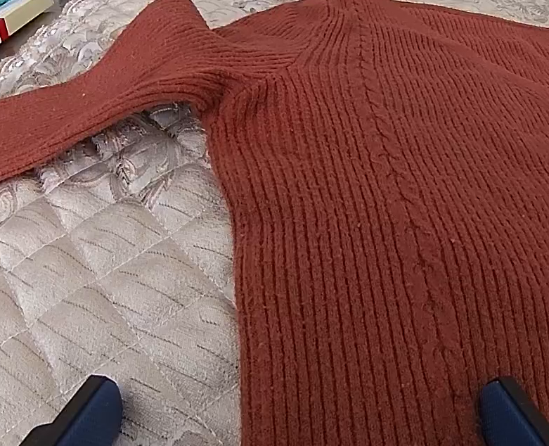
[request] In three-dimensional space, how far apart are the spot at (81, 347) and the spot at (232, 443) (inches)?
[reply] 2.2 inches
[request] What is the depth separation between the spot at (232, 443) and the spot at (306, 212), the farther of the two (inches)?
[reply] 1.6 inches
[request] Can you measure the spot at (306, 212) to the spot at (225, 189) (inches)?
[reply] 1.2 inches
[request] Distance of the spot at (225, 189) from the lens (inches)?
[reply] 6.0 inches
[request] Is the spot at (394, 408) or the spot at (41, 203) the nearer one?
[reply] The spot at (394, 408)
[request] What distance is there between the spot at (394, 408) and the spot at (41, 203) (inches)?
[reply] 6.1 inches
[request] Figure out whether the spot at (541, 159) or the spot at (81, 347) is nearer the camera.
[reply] The spot at (81, 347)
